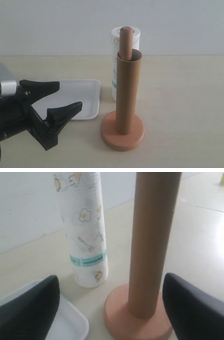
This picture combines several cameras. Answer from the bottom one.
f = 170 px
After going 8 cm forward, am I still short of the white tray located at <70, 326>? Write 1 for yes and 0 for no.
1
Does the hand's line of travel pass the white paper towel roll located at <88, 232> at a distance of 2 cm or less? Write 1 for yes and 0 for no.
0
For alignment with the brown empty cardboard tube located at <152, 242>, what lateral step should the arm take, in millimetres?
Right: 50 mm
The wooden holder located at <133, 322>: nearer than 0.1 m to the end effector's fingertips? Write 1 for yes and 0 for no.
0
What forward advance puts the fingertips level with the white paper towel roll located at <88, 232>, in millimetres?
208 mm
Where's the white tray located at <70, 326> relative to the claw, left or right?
Left
